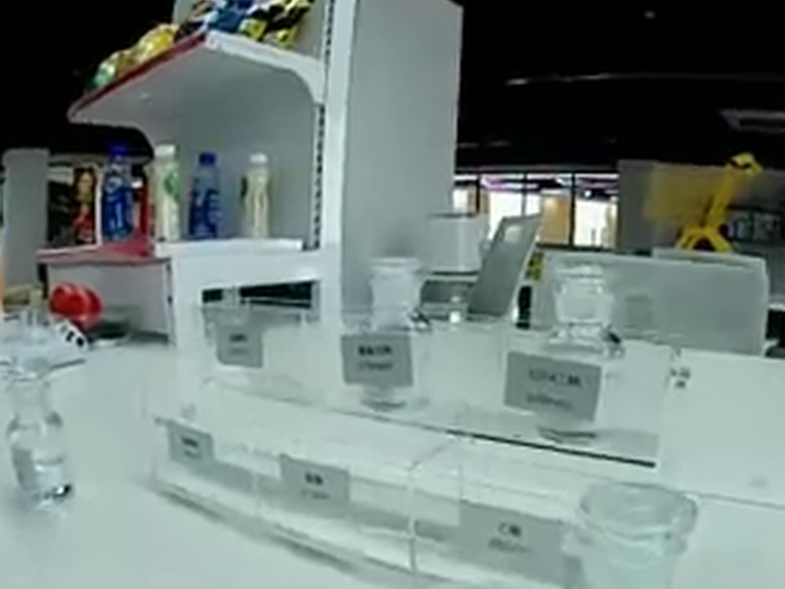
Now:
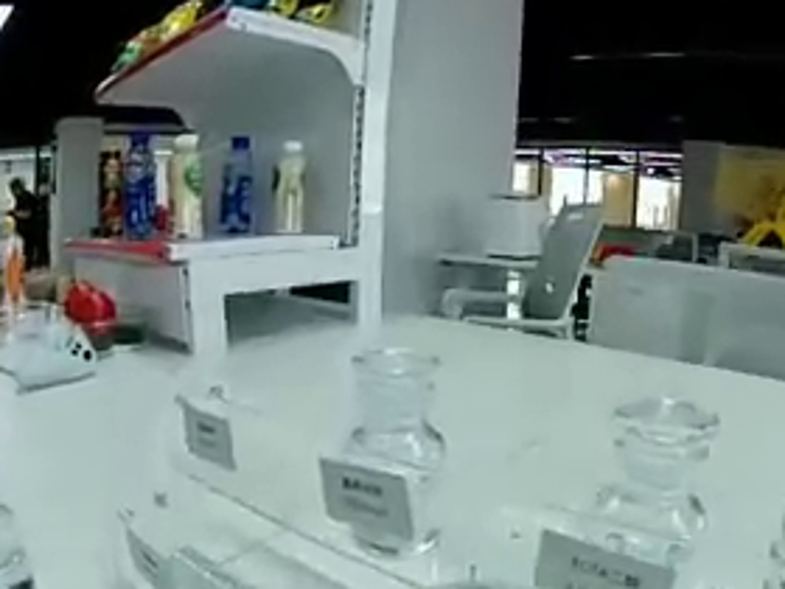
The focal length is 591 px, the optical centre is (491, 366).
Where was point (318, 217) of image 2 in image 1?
[282, 224]
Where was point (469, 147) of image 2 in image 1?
[413, 166]
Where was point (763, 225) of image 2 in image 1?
[695, 232]
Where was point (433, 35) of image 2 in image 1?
[376, 62]
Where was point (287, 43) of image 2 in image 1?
[256, 63]
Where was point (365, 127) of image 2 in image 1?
[326, 141]
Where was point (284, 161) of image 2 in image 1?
[251, 172]
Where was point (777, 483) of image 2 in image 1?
[703, 411]
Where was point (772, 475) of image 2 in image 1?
[698, 406]
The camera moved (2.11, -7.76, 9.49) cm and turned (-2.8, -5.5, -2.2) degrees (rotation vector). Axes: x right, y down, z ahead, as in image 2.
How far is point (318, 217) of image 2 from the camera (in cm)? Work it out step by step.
Match in image 1: (282, 224)
Lens distortion: too large to triangulate
Depth ≈ 105.9 cm
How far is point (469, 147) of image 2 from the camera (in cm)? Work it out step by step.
Match in image 1: (413, 166)
Lens distortion: too large to triangulate
Depth ≈ 310.4 cm
